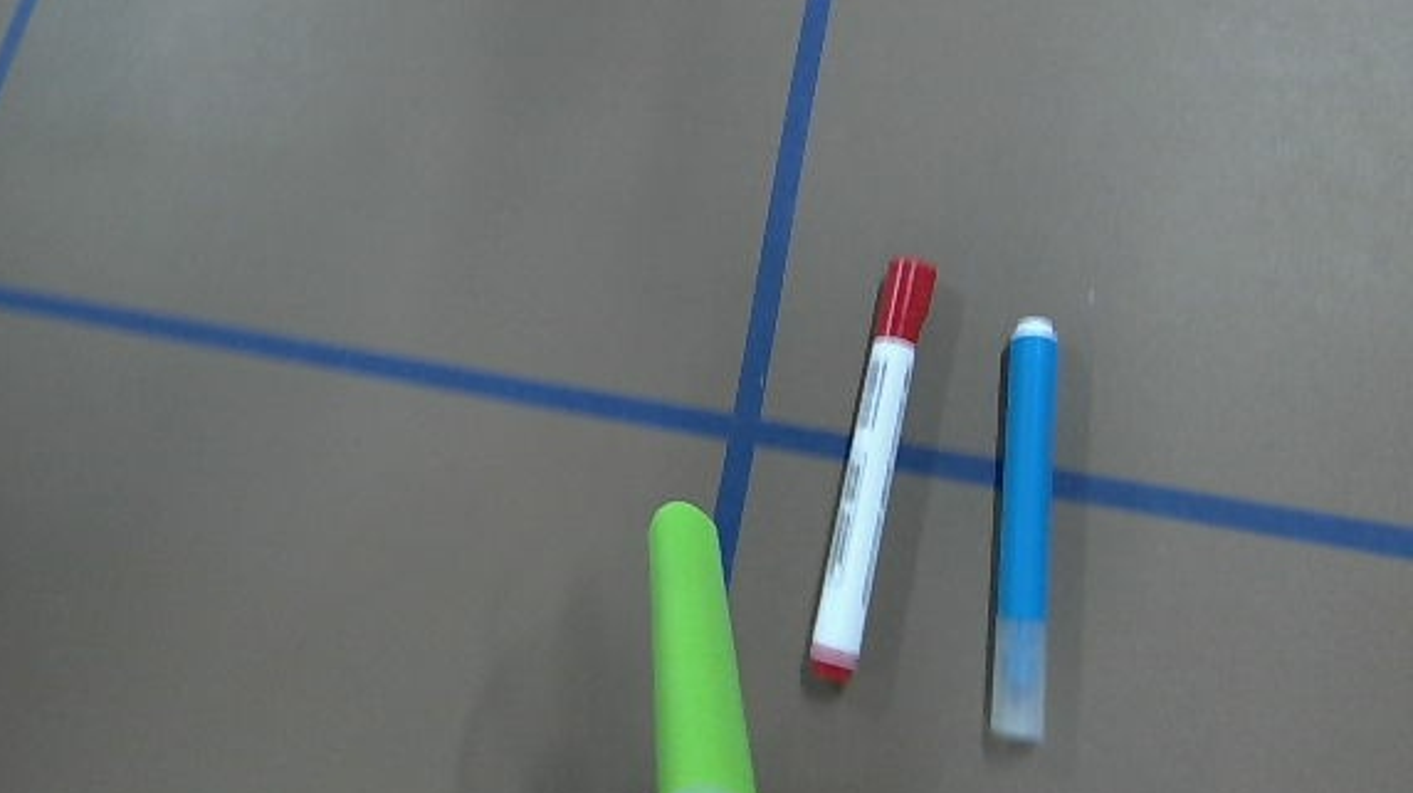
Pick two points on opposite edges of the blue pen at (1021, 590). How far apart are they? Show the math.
True size ≈ 13.6 cm
Opposite edges: (1016, 739), (1032, 317)
Apparent size = √((1032 − 1016)² + (739 − 317)²) = 422 px
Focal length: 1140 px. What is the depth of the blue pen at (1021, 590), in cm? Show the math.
Depth = focal length × true size ÷ apparent size = 1140 × 13.6 ÷ 422 = 36.7 cm
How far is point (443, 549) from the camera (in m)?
0.430
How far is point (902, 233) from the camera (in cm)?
42.1
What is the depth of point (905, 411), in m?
0.399
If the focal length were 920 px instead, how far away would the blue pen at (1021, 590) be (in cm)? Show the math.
Depth = focal length × true size ÷ apparent size = 920 × 13.6 ÷ 422 = 29.6 cm
